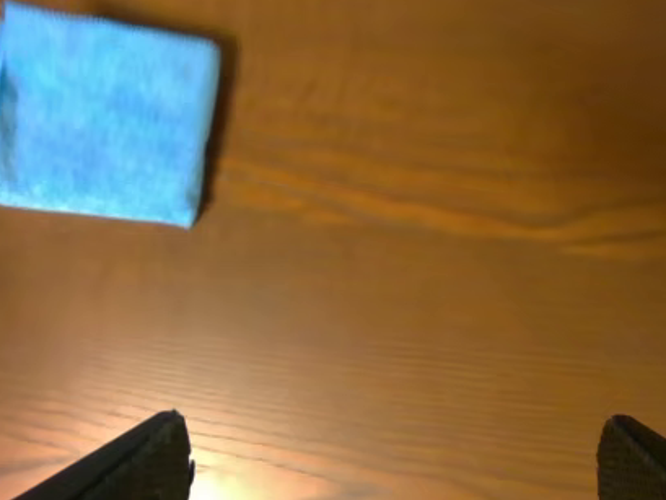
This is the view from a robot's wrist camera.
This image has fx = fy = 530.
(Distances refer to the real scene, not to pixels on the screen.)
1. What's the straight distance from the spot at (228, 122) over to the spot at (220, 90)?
25 millimeters
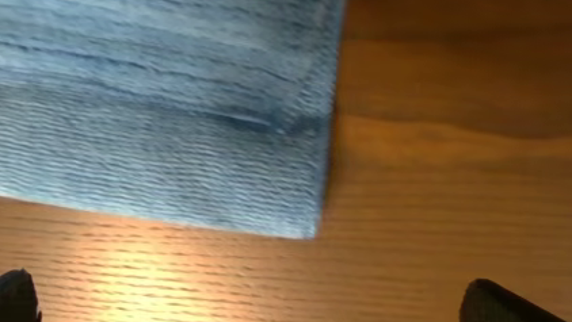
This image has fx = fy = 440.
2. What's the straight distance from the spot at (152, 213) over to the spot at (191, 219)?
15 millimeters
